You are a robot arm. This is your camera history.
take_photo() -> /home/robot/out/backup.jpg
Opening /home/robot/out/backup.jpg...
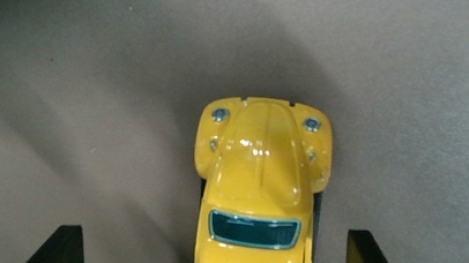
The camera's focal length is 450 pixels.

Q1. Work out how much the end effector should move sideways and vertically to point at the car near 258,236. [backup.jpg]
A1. Go 15 mm right and 14 mm up.

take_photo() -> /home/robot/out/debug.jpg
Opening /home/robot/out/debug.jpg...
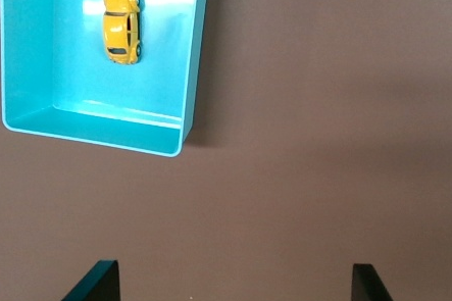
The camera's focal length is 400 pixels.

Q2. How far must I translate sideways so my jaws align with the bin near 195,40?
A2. It comes to 77 mm left.

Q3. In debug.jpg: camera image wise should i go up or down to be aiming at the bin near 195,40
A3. It's up.

